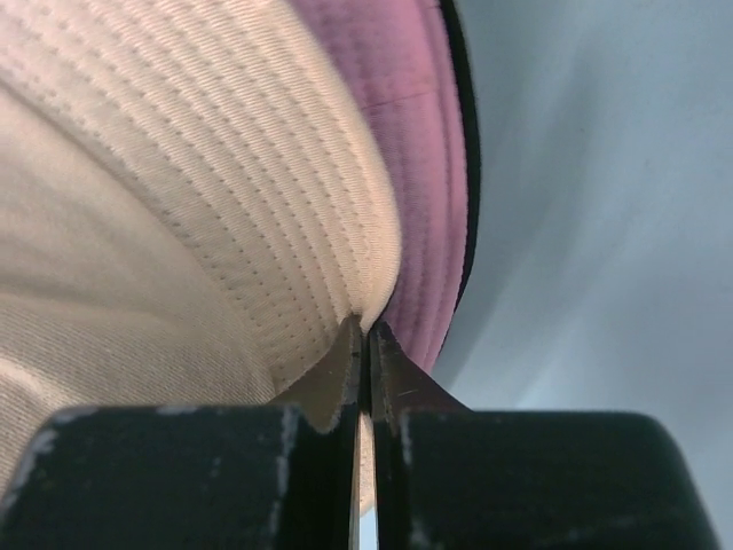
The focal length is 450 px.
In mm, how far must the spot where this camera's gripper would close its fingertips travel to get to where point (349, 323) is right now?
14

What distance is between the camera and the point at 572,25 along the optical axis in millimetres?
211

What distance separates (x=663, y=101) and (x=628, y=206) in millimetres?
45

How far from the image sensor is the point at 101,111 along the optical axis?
0.131m

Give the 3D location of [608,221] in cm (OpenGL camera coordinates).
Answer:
(10.8, 2.2, -19.9)

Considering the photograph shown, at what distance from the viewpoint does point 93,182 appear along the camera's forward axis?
0.453 feet

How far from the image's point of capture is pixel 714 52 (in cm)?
17.6

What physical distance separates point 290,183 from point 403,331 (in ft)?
0.225

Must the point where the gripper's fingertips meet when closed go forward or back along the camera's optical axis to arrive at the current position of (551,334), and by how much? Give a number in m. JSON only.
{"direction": "forward", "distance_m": 0.063}

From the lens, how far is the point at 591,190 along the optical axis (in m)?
0.204

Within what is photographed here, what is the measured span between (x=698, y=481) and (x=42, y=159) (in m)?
0.260

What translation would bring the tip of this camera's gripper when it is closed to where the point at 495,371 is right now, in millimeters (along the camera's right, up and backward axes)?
(68, -35, -81)

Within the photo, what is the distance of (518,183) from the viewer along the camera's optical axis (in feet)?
0.740

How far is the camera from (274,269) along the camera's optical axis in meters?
0.147

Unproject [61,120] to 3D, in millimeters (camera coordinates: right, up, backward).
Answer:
(-90, 44, -133)

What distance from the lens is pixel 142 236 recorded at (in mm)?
142

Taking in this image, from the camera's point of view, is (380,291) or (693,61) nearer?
(380,291)

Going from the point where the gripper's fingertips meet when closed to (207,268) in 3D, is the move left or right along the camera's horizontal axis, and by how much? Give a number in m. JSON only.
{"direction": "left", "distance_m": 0.050}

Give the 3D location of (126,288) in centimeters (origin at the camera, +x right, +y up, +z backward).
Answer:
(-7.6, -0.5, -14.3)

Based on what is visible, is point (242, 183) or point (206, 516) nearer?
point (206, 516)

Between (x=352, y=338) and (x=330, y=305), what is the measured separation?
0.030m

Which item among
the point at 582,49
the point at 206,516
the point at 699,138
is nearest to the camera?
the point at 206,516

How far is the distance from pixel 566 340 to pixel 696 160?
9.1cm

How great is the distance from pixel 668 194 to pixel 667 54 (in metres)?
0.059

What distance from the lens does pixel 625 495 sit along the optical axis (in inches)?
1.22

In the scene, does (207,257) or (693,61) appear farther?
(693,61)

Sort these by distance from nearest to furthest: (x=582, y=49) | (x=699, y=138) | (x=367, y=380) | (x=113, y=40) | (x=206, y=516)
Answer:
(x=206, y=516)
(x=367, y=380)
(x=113, y=40)
(x=699, y=138)
(x=582, y=49)
